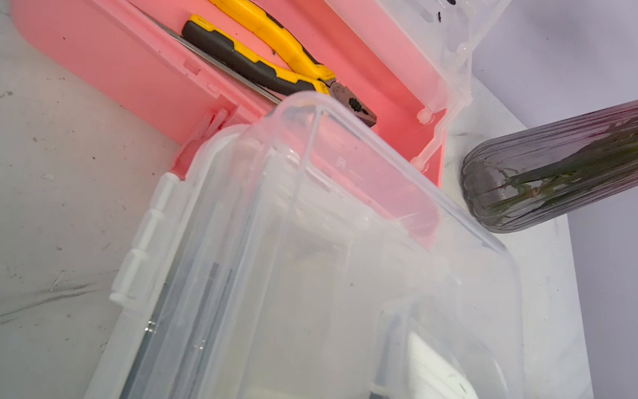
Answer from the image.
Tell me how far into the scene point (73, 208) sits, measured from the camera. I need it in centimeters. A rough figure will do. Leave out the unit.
17
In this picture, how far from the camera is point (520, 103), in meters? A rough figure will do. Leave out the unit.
0.61
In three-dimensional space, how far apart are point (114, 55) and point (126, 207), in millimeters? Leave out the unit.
71
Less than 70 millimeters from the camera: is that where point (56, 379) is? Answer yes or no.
no
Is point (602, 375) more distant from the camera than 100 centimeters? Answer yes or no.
no
